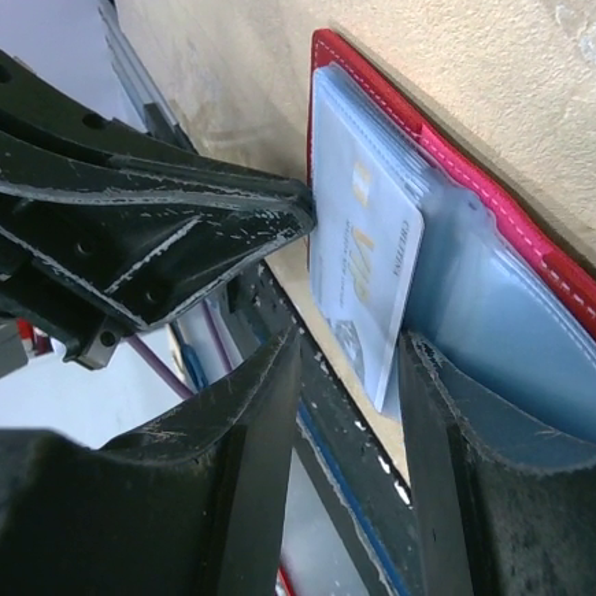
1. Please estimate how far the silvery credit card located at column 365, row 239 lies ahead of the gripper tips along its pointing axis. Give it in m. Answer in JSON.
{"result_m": 0.020}
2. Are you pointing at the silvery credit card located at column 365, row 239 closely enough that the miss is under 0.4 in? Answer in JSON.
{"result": false}
